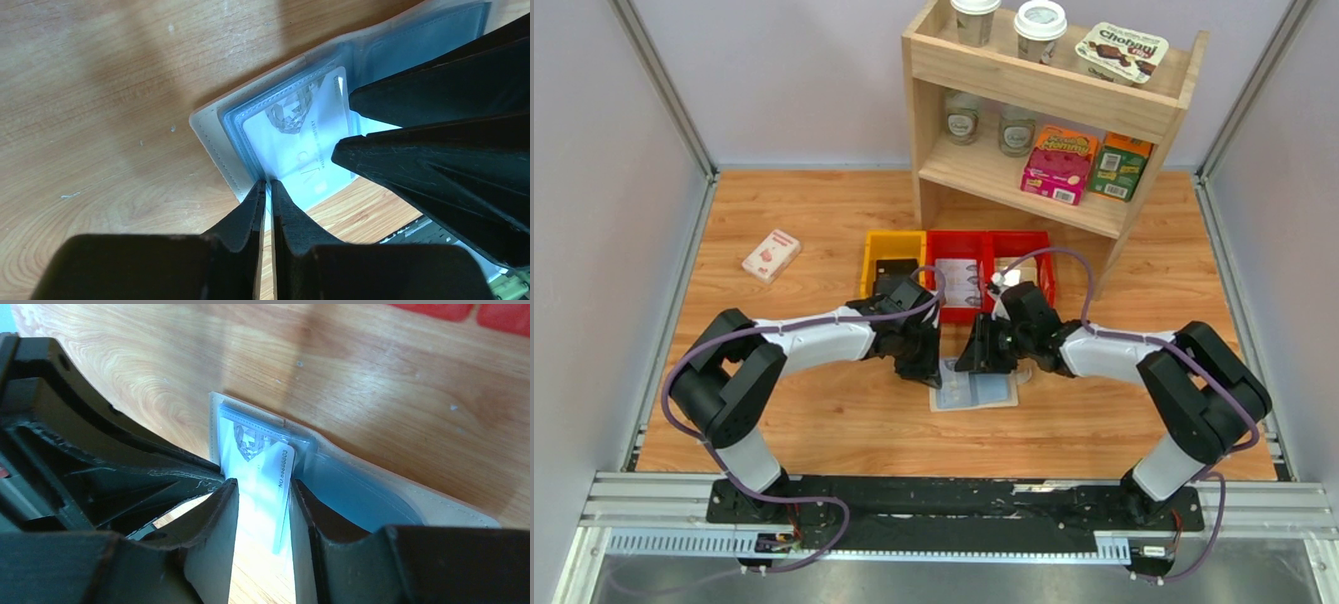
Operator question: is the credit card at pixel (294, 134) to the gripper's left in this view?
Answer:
no
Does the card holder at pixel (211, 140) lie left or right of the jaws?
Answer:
left
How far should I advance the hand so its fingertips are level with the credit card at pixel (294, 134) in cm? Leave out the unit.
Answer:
1.1
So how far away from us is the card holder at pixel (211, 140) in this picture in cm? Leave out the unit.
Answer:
12.7
